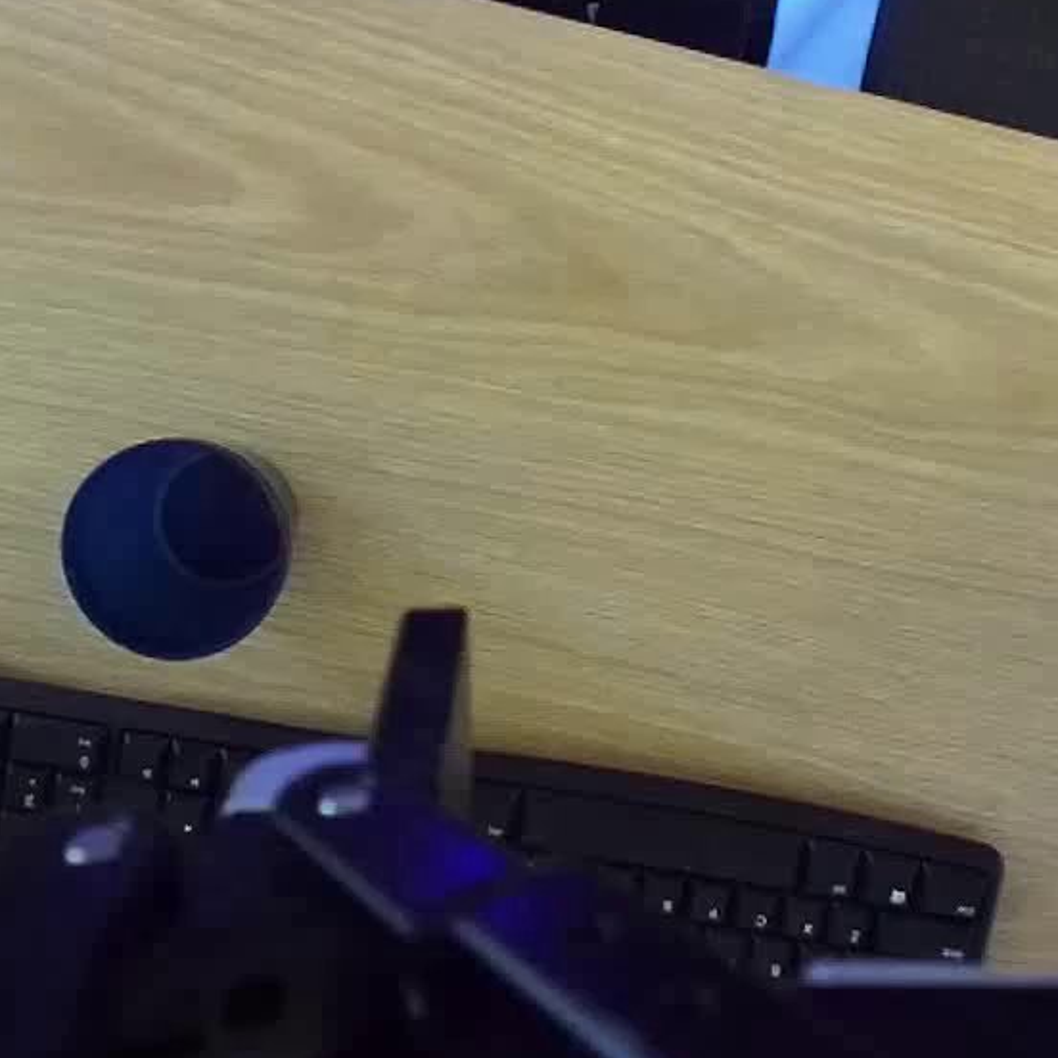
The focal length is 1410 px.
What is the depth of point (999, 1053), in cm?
8.9
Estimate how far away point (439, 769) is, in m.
0.128
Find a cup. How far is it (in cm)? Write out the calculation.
Position in the image: (177, 552)
Endpoints: (60, 550), (290, 550)
Size in pixels = 290 − 60 = 230 px
True size ≈ 8.6 cm
Distance from the camera = focal length × true size ÷ size in pixels = 1410 × 8.6 ÷ 230 = 52.7 cm
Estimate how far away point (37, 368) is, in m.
0.544
